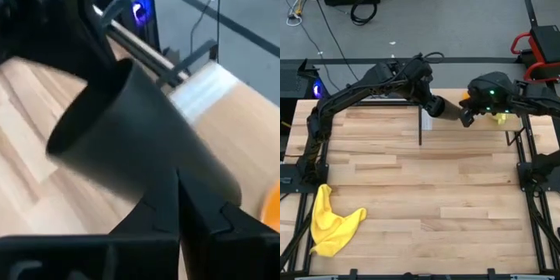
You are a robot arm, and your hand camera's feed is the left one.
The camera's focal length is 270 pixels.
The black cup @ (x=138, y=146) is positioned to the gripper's left.
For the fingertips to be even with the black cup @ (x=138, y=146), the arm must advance 4.4 centimeters.
